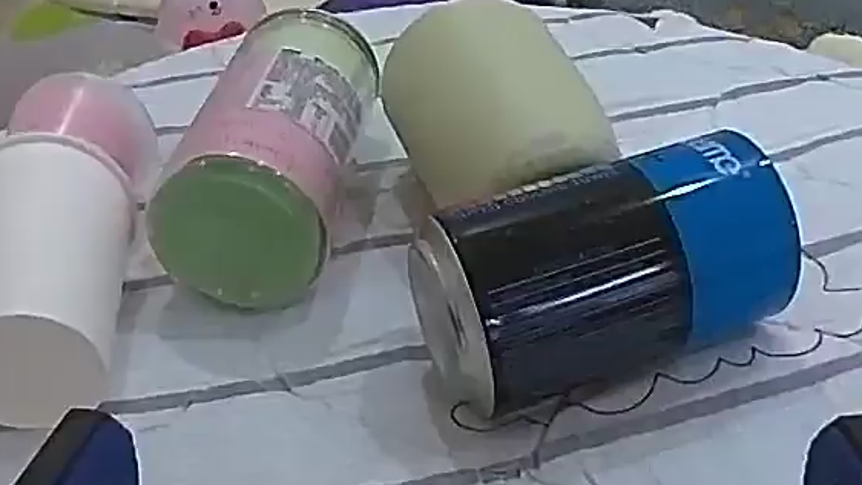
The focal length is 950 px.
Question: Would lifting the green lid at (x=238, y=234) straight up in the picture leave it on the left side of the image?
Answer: yes

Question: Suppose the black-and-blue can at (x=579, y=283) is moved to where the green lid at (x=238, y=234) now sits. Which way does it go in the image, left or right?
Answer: left

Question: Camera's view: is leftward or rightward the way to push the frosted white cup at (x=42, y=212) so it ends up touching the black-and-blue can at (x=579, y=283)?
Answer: rightward

